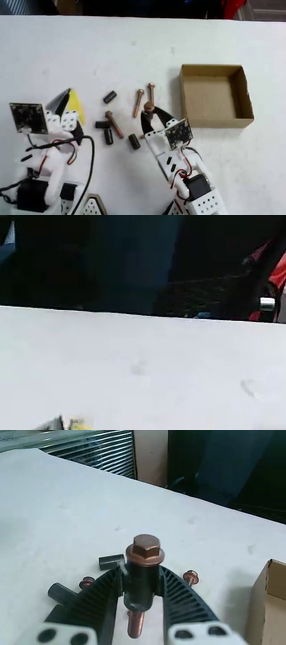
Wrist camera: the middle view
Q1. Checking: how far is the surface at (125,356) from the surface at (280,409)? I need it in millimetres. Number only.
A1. 148

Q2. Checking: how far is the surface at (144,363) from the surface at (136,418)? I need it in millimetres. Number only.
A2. 71

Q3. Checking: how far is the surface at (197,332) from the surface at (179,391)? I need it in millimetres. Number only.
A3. 94

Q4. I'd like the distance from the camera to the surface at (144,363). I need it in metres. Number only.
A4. 0.446

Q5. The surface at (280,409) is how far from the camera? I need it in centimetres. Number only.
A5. 41.5

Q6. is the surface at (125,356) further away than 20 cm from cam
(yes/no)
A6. yes

